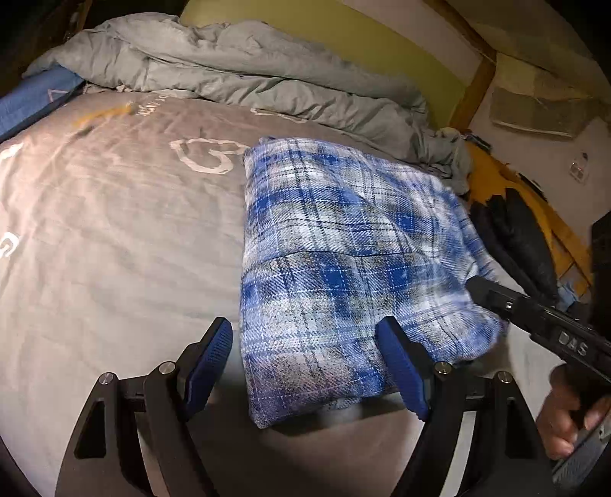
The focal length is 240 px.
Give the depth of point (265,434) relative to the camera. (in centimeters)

around 8.6 centimeters

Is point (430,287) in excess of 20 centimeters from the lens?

no

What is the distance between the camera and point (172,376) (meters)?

around 0.064 meters

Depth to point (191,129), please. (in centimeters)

around 32.4 centimeters

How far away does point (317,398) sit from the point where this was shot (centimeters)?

around 8.7 centimeters

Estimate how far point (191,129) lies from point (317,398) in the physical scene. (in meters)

around 0.416 meters

